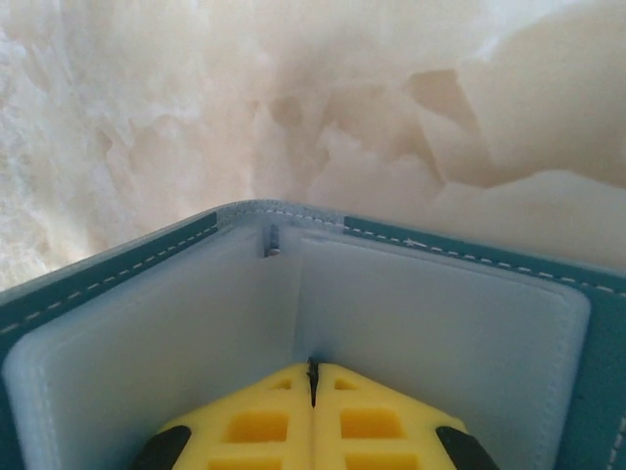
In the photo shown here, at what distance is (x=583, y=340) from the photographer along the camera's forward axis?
0.062 metres

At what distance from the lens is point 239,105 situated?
0.101 meters

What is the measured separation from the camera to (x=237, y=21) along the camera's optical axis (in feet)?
0.311

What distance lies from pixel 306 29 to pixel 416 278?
5.8 cm

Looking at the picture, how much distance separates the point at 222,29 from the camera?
0.099m

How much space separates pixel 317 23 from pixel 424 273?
57 millimetres

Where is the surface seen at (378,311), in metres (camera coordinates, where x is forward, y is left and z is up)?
(0.082, -0.014, -0.015)

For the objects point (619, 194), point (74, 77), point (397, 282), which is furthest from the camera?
point (74, 77)

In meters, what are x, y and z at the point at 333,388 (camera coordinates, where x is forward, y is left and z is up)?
(0.077, -0.004, -0.030)

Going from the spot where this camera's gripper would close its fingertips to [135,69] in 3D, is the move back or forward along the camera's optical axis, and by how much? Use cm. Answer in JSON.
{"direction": "forward", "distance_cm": 3.3}

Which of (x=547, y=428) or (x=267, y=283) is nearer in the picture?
(x=547, y=428)

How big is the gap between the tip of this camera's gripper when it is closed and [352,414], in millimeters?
25

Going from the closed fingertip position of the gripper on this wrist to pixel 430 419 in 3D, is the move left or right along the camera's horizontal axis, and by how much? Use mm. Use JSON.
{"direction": "right", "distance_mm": 19}

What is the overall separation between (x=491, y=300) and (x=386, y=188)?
3.0 cm

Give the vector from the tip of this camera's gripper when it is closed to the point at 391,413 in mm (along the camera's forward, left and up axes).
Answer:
(-24, -13, 4)

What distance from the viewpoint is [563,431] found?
65 millimetres

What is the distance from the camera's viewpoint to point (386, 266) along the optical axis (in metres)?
0.079

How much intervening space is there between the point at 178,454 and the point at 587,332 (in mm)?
66

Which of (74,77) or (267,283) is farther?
(74,77)

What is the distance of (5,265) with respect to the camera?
11.60 inches

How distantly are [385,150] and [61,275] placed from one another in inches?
2.43

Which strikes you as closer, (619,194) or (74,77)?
(619,194)

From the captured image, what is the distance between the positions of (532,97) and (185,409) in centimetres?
8.2

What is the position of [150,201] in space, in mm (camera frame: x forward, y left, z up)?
(140, 60, 14)

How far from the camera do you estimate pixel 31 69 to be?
0.585ft

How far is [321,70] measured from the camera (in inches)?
3.28

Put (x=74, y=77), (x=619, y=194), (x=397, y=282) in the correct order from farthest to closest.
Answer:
(x=74, y=77) → (x=397, y=282) → (x=619, y=194)
